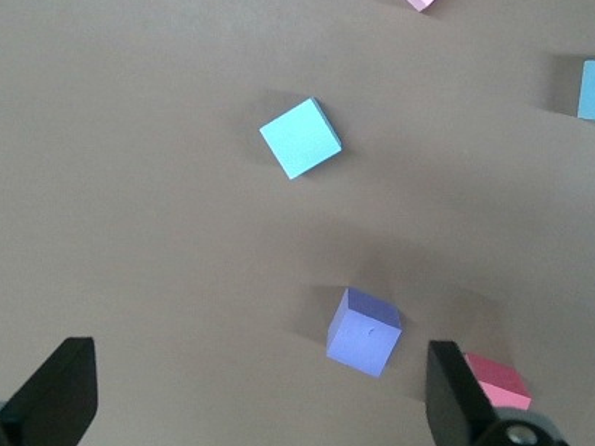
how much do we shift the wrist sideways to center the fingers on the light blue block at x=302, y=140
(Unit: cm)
1.6 centimetres right, more or less.

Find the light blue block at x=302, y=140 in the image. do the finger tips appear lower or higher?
In the image, the finger tips appear lower than the light blue block at x=302, y=140.

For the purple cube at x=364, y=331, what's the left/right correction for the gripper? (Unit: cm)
Approximately 8.1 centimetres right.

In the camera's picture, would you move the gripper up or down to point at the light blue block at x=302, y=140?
Up from the camera's view.

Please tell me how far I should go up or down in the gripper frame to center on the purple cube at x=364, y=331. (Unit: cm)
Move the gripper 15.3 centimetres down.

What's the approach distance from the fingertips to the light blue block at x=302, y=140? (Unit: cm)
Still 40.1 centimetres.

